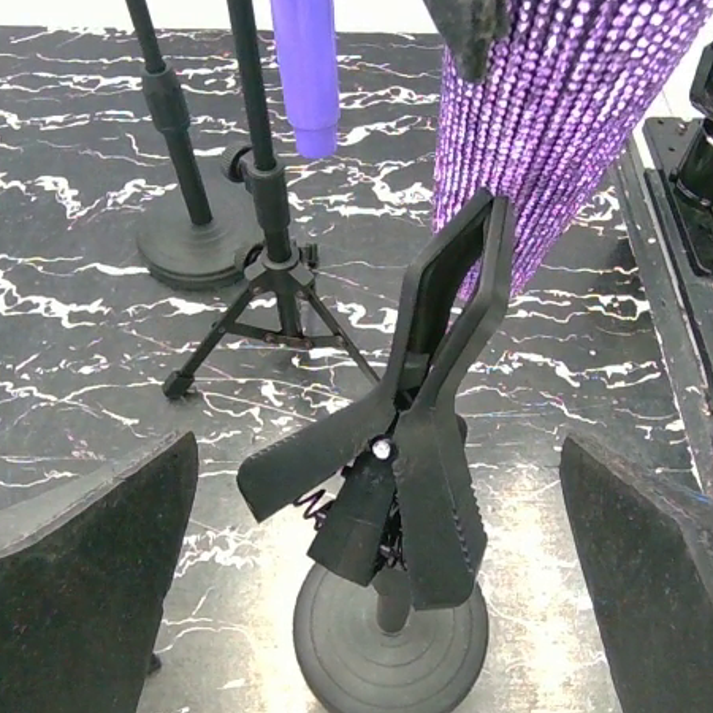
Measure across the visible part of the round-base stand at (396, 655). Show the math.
True size ≈ 10.6 cm
Endpoints: (293, 640), (481, 668)
Size in pixels = sqrt((481 - 293)^2 + (668 - 640)^2) = 190 px
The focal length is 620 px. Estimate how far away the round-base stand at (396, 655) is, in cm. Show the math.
Distance from the camera = focal length * true size / size in pixels = 620 * 10.6 / 190 = 34.6 cm
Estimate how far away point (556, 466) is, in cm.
40.9
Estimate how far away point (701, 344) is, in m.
0.47
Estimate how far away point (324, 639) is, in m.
0.35
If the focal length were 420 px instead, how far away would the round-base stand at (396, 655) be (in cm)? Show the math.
Distance from the camera = focal length * true size / size in pixels = 420 * 10.6 / 190 = 23.4 cm
